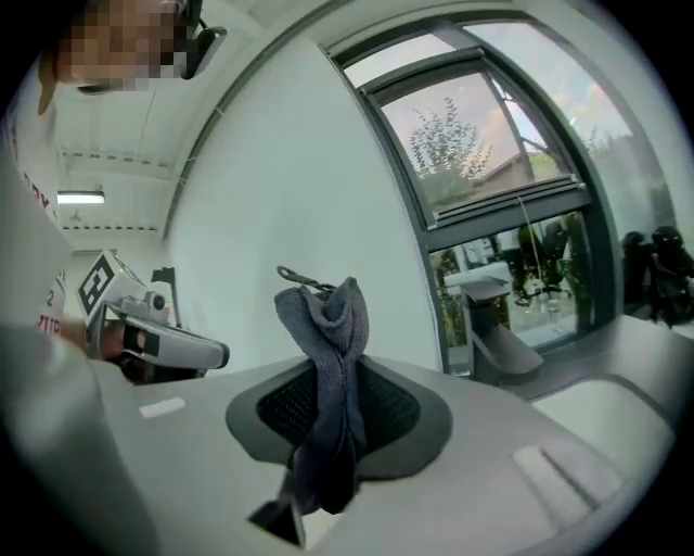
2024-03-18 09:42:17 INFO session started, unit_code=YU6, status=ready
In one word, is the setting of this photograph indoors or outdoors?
Indoors
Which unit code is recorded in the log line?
The recorded unit code is YU6.
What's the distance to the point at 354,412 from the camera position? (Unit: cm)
8.9
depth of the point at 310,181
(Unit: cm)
42.7
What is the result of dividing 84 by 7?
Dividing 84 by 7 gives 12.
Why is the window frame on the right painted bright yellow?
The window frame is not bright yellow; it is dark grey.
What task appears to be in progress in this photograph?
A gripper appears to be handling a dark fabric item above a light-coloured surface.
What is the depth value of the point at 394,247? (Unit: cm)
32.8
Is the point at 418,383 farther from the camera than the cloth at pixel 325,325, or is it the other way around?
cloth at pixel 325,325
